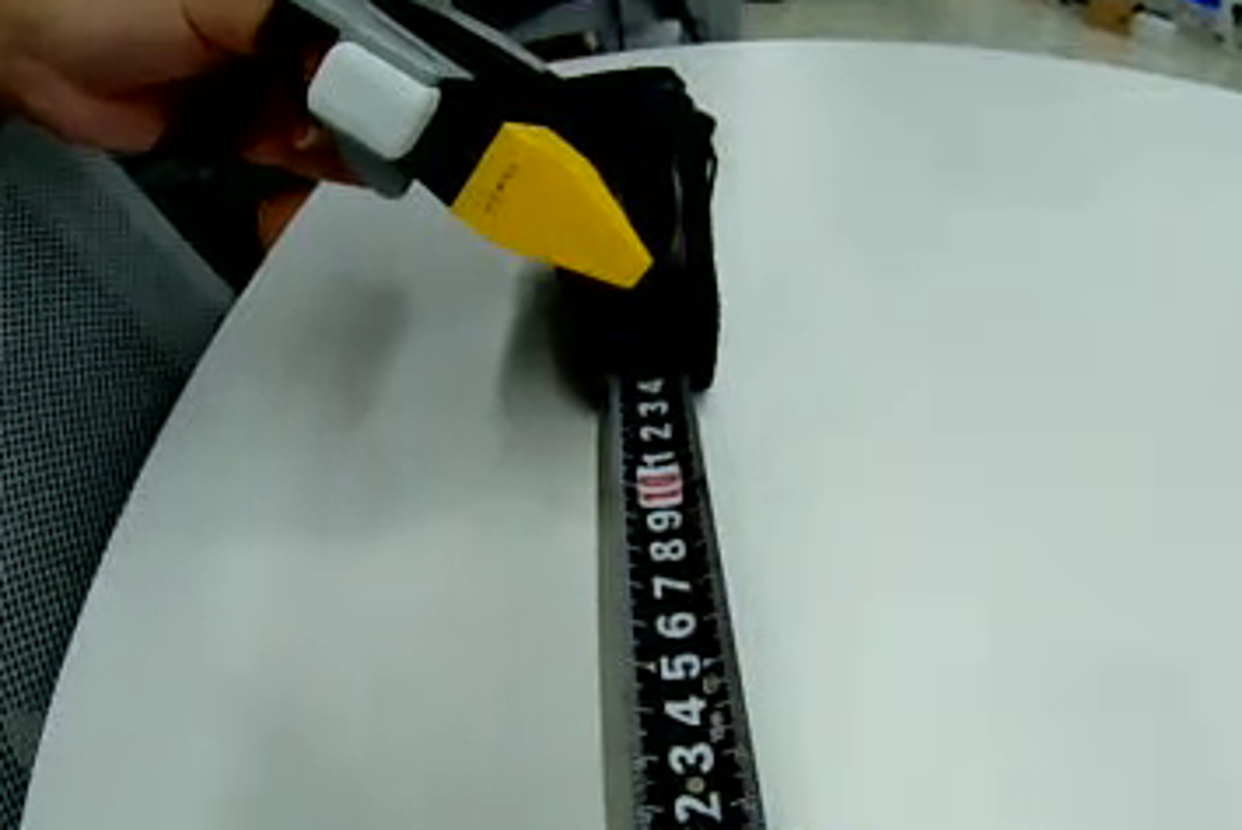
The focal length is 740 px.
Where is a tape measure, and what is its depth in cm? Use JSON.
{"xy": [697, 814], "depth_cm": 11.3}
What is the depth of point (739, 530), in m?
0.186
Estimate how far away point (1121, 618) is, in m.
0.165
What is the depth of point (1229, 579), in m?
0.170
